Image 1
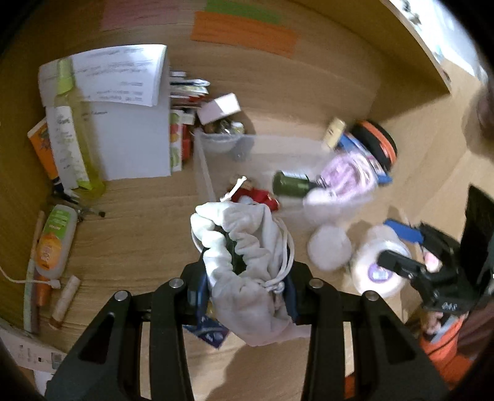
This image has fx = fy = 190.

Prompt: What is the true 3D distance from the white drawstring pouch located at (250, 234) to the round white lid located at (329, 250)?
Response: Approximately 17.6 cm.

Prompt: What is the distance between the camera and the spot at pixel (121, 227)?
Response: Approximately 21.5 cm.

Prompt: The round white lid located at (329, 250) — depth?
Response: Approximately 23.0 cm.

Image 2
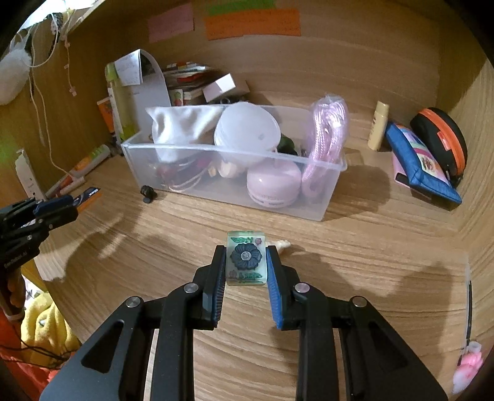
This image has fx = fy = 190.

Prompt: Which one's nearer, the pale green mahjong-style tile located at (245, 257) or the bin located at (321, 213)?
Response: The pale green mahjong-style tile.

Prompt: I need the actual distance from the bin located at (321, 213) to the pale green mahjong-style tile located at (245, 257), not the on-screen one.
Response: Approximately 10.9 cm.

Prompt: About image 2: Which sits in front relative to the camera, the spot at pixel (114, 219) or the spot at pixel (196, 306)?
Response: The spot at pixel (196, 306).

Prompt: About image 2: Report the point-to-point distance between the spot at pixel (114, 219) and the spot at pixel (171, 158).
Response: Approximately 11.8 cm.

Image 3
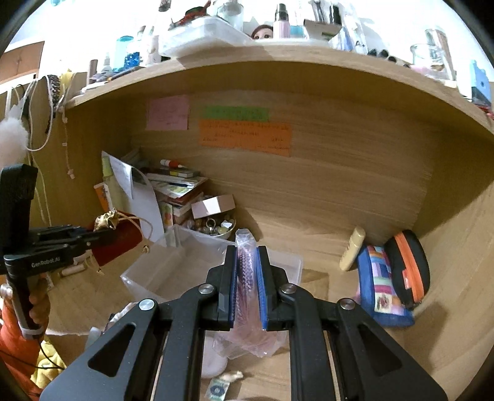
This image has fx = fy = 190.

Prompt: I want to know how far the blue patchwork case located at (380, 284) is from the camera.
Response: Approximately 24.6 cm.

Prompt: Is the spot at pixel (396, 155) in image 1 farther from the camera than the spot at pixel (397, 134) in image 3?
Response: Yep.

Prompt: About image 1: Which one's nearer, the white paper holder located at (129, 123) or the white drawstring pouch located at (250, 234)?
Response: The white drawstring pouch.

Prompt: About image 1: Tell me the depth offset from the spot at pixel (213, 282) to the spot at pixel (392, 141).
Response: Approximately 28.7 cm.

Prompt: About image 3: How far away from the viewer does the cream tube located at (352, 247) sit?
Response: Approximately 33.2 cm.

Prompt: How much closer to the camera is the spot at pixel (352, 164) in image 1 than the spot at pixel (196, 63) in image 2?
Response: 4.5 cm.

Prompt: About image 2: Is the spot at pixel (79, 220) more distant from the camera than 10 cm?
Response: Yep.

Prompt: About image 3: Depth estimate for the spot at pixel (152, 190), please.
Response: Approximately 34.1 cm.

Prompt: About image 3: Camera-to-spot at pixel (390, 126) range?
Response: Approximately 25.0 cm.

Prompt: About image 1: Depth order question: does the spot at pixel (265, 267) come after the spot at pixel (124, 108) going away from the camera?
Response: Nope.

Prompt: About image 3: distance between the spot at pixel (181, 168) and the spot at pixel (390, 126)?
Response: Approximately 46.1 cm.

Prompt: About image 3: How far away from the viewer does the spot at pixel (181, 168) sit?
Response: Approximately 43.6 cm.

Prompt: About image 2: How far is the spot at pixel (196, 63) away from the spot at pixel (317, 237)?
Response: Approximately 39.8 cm.

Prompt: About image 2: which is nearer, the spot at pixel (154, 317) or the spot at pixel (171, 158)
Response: The spot at pixel (154, 317).

